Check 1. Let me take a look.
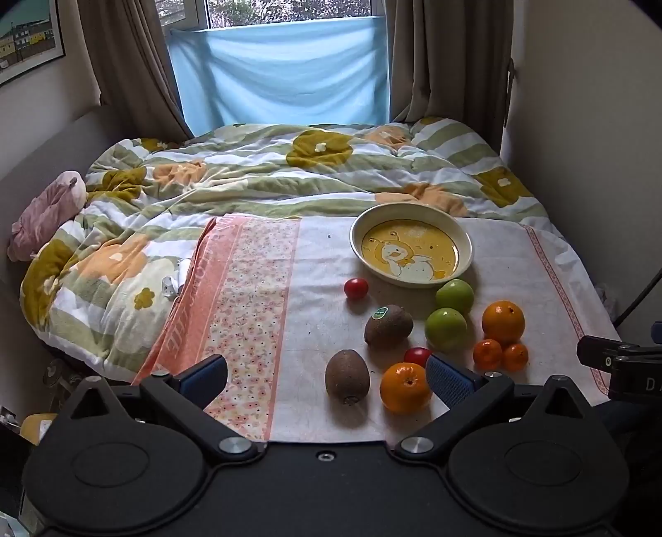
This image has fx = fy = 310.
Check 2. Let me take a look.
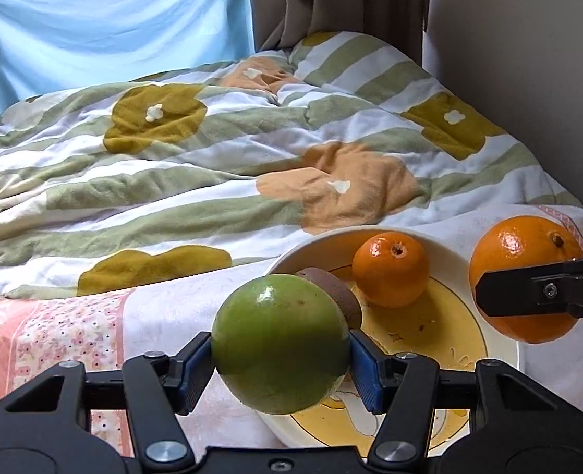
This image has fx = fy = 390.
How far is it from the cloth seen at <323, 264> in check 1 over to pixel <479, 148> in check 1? 100.0 centimeters
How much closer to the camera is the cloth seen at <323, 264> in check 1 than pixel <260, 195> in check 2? 16.4 centimeters
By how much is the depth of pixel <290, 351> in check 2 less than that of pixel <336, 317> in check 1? 30.2 centimeters
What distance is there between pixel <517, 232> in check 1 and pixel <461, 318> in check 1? 31.0 centimeters
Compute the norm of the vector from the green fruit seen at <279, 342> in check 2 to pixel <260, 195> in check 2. 54.8 centimeters
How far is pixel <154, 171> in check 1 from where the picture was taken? 106.0 centimeters
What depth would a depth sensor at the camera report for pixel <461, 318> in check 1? 35.1 centimeters
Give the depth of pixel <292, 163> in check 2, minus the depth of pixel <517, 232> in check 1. 22.2 centimeters
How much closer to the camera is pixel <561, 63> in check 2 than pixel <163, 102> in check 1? 51.7 centimeters
